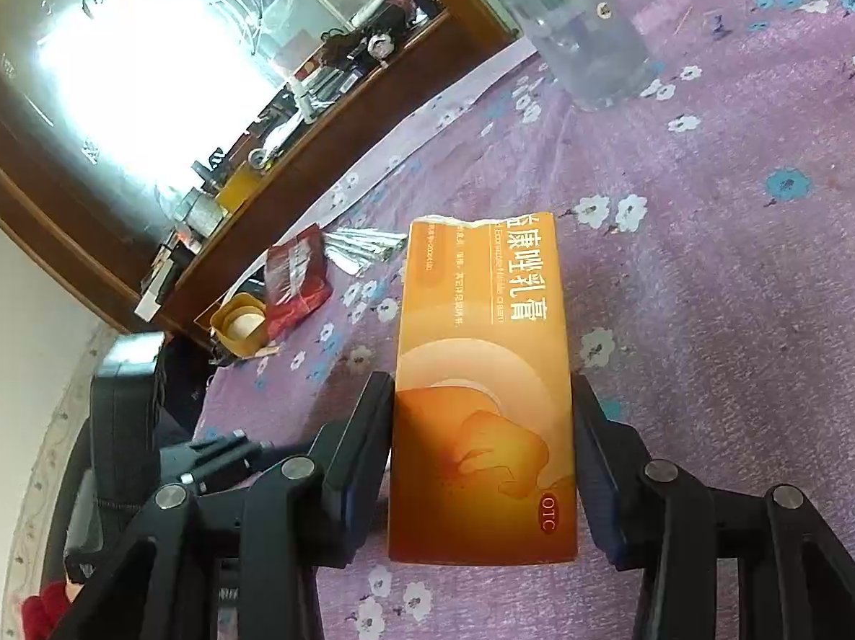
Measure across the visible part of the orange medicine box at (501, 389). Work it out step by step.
Actual size ≈ 4.2 cm
Edge pixels: (396, 389), (570, 389)
Size in the image = 570 - 396 = 174 px
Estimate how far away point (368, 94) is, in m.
0.690
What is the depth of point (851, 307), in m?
0.122
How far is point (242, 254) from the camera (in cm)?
90.3
